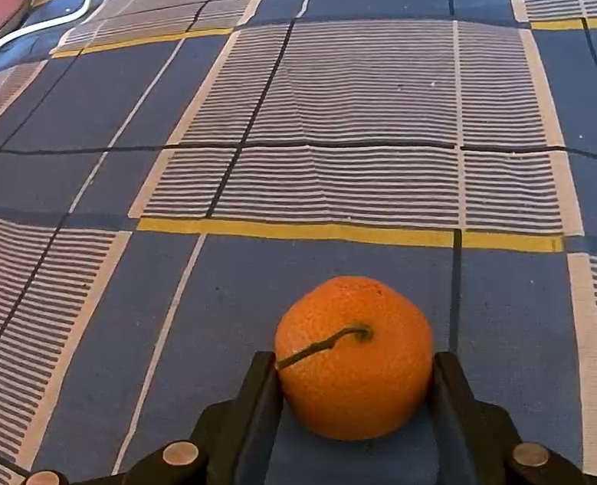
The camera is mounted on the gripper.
Query: Not the pixel distance, the real one: how far is the surface at 291,80 from the tangerine at 354,367?
A) 1.47 m
B) 0.35 m
C) 0.72 m
D) 0.17 m
Result: D)
Query: In this picture, how far from the camera is the tangerine at 354,367?
A) 0.10 m
B) 0.22 m
Result: A)
Query: Looking at this photo, what's the depth of the surface at 378,323?
A) 0.11 m
B) 0.16 m
Result: A)
Query: Checking: how far is the surface at 103,449 from my camera right now?
A) 0.03 m
B) 0.13 m
C) 0.06 m
D) 0.01 m
Result: B)
Query: How far away from the viewer does the surface at 100,240 sit?
A) 0.33 m
B) 0.19 m
C) 0.56 m
D) 0.11 m
Result: B)
